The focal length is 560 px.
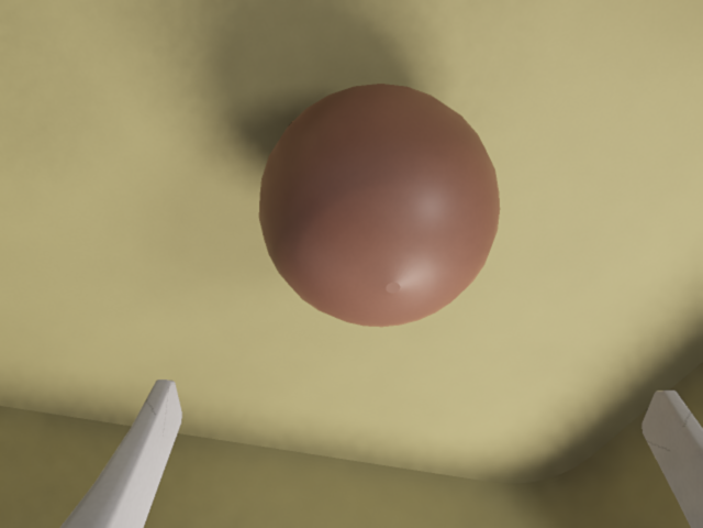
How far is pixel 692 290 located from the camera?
0.202 meters

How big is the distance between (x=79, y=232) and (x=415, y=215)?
0.112m

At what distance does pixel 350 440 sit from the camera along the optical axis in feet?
0.815

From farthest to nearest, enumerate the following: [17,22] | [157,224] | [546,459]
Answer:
[546,459] > [157,224] > [17,22]

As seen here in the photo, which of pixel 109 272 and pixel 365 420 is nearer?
pixel 109 272

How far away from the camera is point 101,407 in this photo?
0.725 ft

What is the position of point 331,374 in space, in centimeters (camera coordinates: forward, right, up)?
(21.8, -0.8, -4.3)

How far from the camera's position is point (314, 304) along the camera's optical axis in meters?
0.125

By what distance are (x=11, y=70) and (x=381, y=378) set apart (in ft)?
0.519

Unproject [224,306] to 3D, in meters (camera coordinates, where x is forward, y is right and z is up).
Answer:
(0.190, -0.043, -0.014)

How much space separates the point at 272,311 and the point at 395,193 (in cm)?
10.0

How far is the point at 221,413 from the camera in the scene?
22.9 centimetres

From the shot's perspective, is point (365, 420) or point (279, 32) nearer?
point (279, 32)

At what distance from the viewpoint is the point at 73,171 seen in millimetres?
154

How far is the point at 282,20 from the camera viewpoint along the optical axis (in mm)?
132

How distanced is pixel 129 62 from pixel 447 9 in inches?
3.08

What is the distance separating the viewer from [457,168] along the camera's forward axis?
11.0 cm
